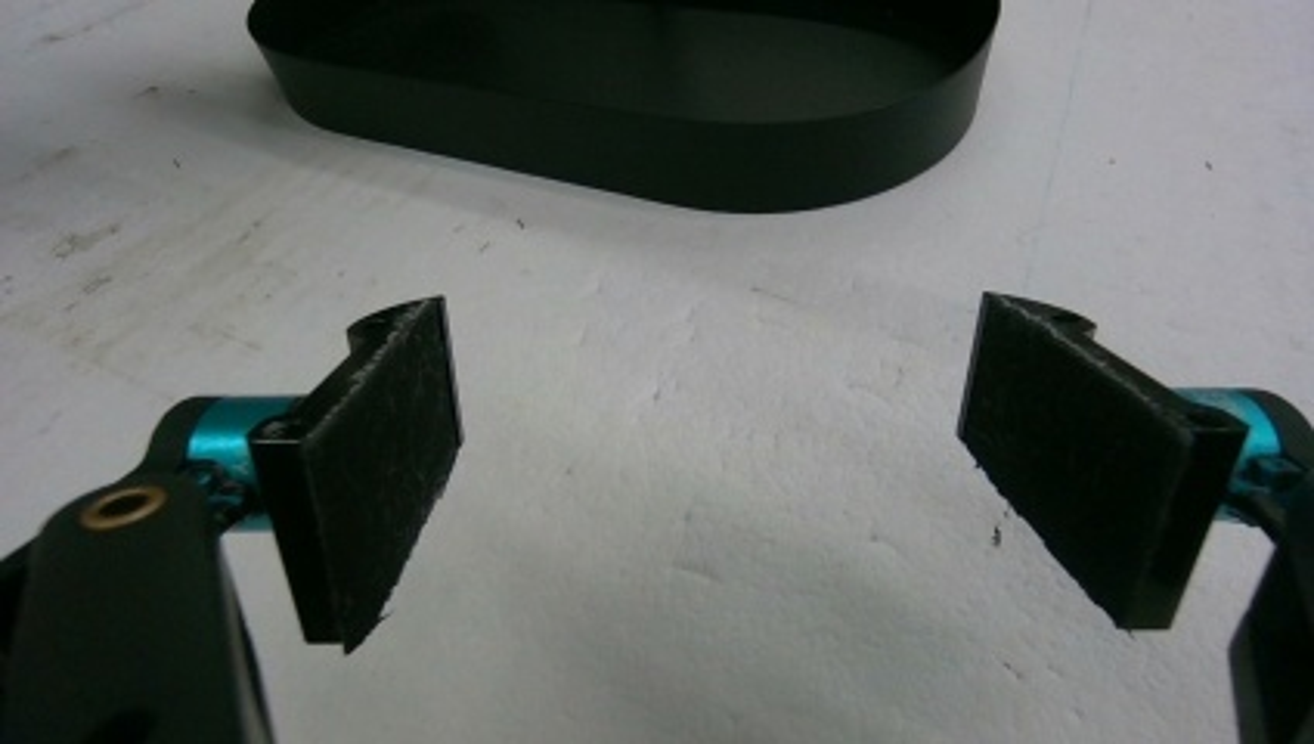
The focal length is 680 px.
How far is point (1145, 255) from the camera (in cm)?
17.6
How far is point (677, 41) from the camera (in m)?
0.280
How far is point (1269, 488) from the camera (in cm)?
6.9
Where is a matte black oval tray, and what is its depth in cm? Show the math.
Location: (708, 103)
Edge pixels: (295, 105), (974, 105)
Size in pixels = 974 - 295 = 679 px
Real size ≈ 24.4 cm
Distance = focal length · real size / size in pixels = 680 · 24.4 / 679 = 24.4 cm
